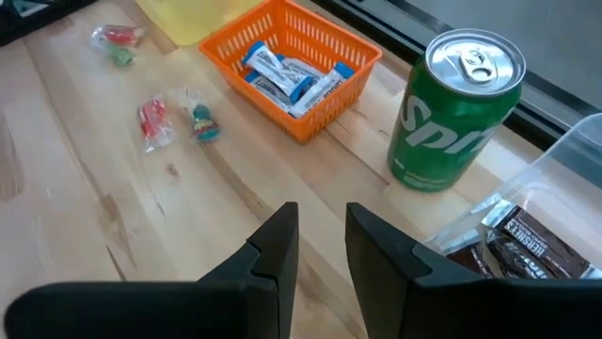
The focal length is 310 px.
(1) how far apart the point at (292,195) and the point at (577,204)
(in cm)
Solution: About 23.7 cm.
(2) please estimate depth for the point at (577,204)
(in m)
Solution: About 0.249 m.
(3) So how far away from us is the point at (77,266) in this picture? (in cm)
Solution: About 26.8 cm.
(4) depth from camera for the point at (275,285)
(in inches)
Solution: About 2.3 in.
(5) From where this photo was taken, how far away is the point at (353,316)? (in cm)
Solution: About 22.7 cm.
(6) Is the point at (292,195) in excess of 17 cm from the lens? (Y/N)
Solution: Y.
